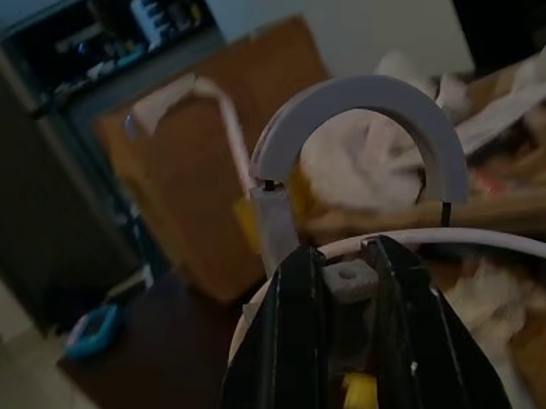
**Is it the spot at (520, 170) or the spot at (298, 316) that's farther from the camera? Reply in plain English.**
Seen from the camera, of the spot at (520, 170) and the spot at (298, 316) the further one is the spot at (520, 170).

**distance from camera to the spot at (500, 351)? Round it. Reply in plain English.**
Measured from the camera, the spot at (500, 351) is 35 cm away.

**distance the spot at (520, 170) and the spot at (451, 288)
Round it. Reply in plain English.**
Measured point to point, the spot at (520, 170) and the spot at (451, 288) are 10 cm apart.

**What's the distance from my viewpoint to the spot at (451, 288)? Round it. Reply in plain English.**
The camera depth at the spot at (451, 288) is 42 cm.

